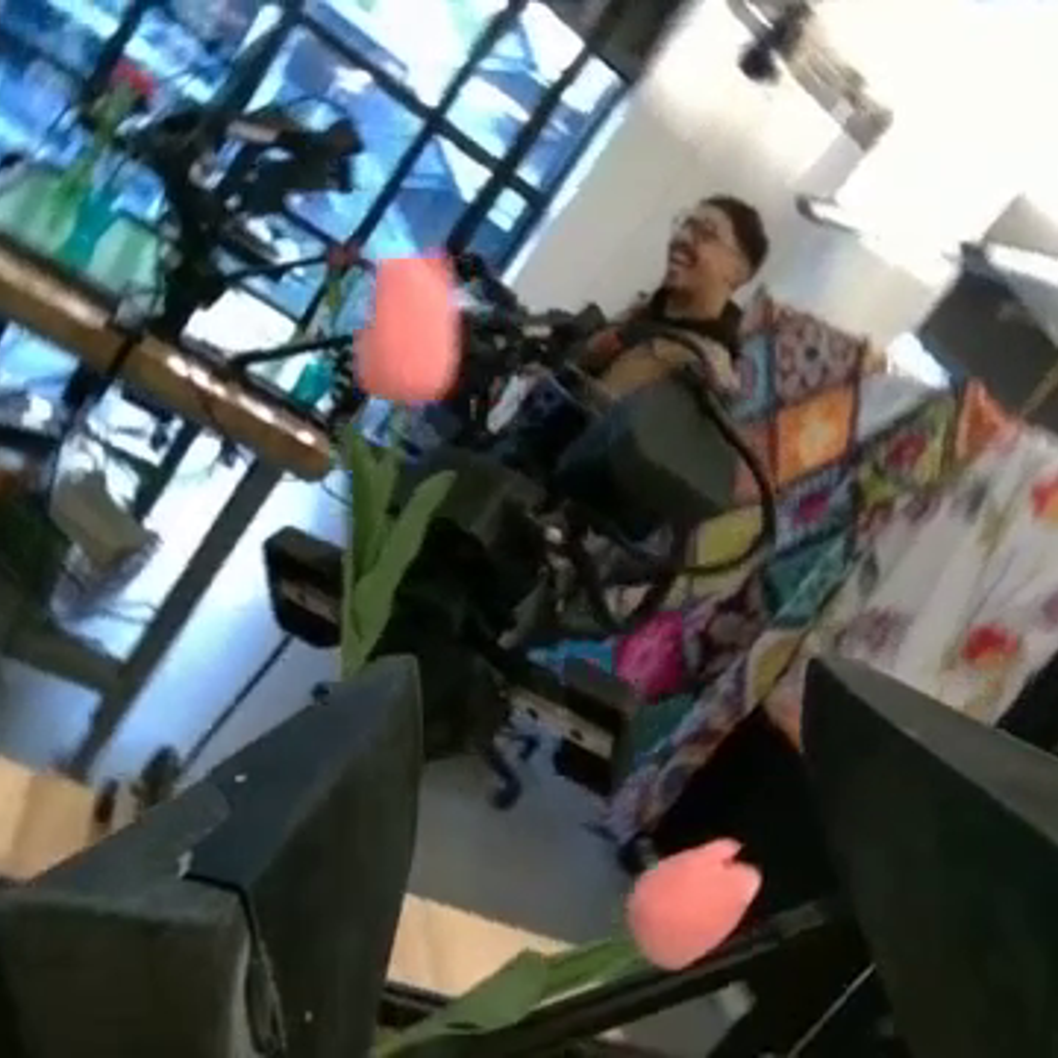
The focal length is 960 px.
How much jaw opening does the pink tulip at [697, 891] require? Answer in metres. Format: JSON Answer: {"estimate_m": 0.031}
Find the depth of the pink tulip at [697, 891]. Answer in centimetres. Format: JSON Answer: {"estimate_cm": 32.4}
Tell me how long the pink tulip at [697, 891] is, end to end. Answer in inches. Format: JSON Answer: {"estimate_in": 1.8}
